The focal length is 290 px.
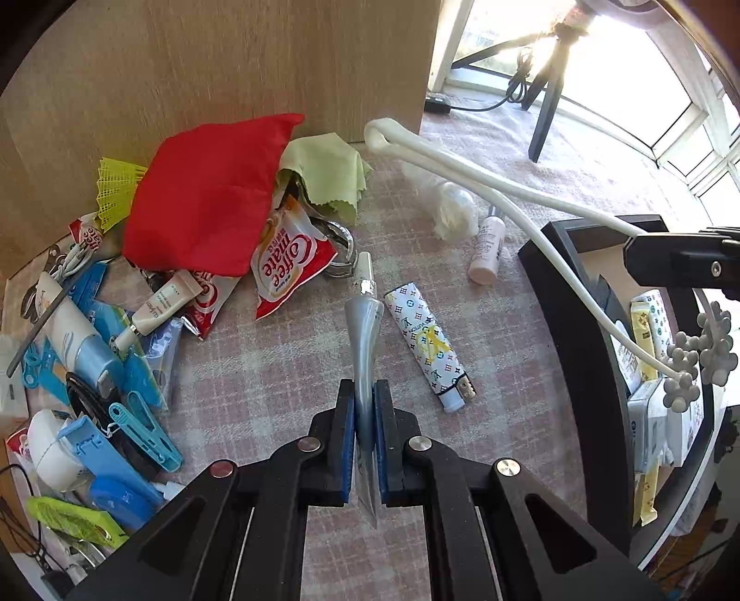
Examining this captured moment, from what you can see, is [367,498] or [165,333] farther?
[165,333]

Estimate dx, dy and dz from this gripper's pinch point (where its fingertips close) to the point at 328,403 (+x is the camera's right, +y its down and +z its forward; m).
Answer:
(-0.019, 0.013, 0.015)

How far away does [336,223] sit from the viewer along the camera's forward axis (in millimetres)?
159

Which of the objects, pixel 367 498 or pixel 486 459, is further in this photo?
pixel 486 459

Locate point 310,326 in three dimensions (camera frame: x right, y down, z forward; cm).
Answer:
(-3.1, 0.7, 15.7)

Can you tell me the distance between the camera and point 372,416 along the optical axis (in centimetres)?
10.4

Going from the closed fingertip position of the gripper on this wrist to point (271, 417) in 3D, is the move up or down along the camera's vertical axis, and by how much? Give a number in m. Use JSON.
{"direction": "down", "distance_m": 0.020}

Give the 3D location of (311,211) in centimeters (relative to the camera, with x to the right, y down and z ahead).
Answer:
(-3.2, -6.1, 16.0)

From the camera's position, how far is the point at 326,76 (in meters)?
0.15

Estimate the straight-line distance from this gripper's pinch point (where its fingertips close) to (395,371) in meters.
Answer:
0.03

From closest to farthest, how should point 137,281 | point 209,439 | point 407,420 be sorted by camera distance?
point 407,420 → point 209,439 → point 137,281

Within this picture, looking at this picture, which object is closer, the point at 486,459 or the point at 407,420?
the point at 407,420

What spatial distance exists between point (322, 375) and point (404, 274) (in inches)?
3.04

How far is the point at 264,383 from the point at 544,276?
0.20 meters

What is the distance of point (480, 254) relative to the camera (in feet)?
0.55

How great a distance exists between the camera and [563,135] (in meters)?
0.27

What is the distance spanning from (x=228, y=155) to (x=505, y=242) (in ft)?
0.62

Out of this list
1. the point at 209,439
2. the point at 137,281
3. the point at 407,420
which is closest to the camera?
the point at 407,420

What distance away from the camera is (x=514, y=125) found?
0.828 ft

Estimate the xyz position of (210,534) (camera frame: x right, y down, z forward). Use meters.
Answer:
(-0.033, 0.047, 0.040)

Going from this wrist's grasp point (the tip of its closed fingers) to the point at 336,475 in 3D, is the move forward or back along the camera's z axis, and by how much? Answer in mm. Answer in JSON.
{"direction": "back", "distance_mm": 62}

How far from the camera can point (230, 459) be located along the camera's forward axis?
13.0 cm

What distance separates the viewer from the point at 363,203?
18.6 centimetres

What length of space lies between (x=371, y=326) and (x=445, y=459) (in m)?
0.06

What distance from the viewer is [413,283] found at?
0.562 feet

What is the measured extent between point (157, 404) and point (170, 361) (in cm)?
2.7

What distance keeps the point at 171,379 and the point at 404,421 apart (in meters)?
0.13
